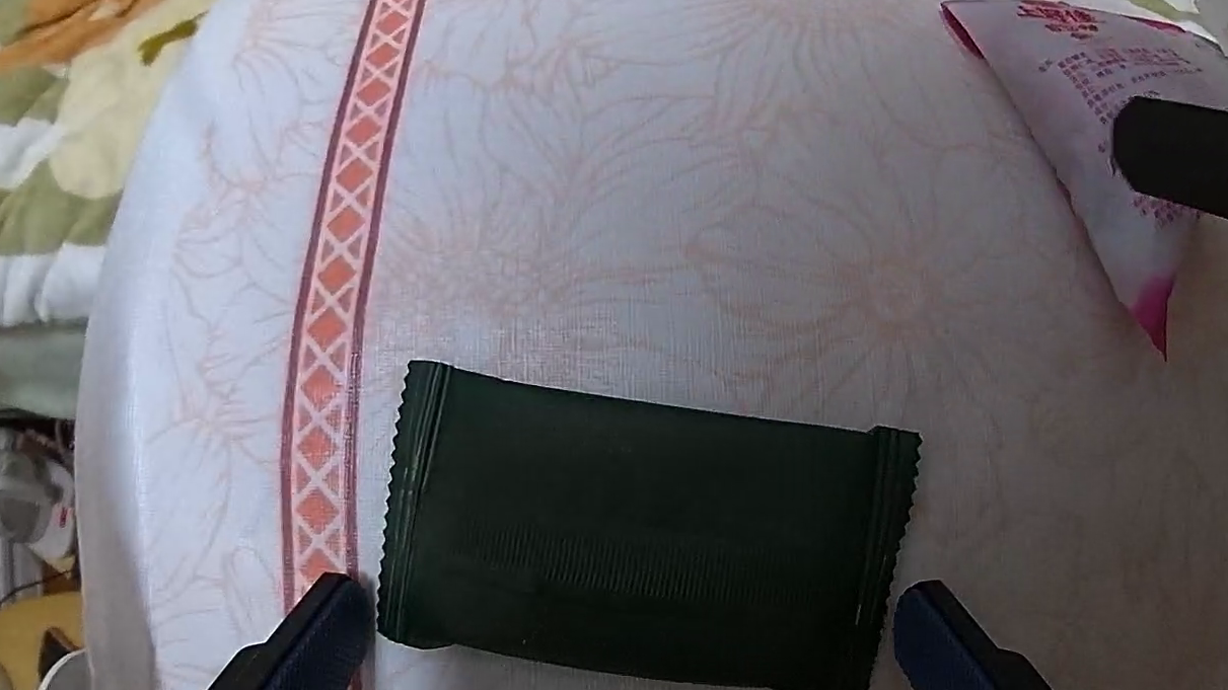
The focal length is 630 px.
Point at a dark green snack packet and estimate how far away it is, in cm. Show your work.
Position in the image: (646, 561)
Endpoints: (623, 676), (662, 405)
Size in the image = sqrt((662 - 623)**2 + (676 - 405)**2) = 274 px
Real size ~ 5.1 cm
Distance = focal length * real size / size in the image = 630 * 5.1 / 274 = 11.7 cm
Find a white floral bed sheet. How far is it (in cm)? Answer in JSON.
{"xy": [737, 192], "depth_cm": 12.8}
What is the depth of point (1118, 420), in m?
0.12
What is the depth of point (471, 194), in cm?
12.7
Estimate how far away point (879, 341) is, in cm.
12.3
